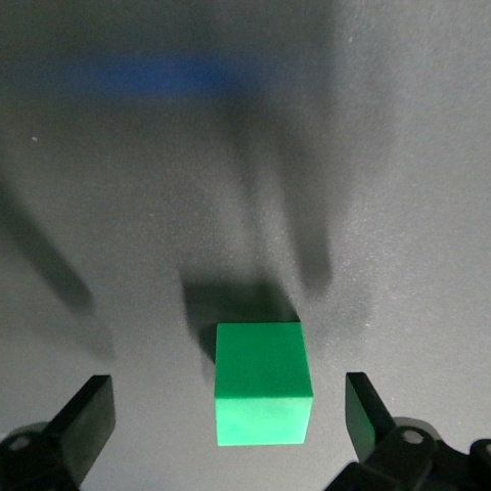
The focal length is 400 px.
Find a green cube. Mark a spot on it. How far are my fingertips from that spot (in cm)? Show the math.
Where the fingertips would meet: at (230, 399), depth ~ 16.4 cm
Green cube: at (263, 388), depth ~ 14.0 cm
Ahead = object depth - fingertip depth = 14.0 - 16.4 = -2.4 cm
Right of the fingertips ~ 1.3 cm
Down from the fingertips ~ -1.3 cm
Distance = sqrt(ahead**2 + right**2 + down**2) = sqrt((-2.4)**2 + 1.3**2 + (-1.3)**2) = 3.0 cm
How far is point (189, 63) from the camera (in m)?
0.10
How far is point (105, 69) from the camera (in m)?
0.10
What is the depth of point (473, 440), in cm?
23.8
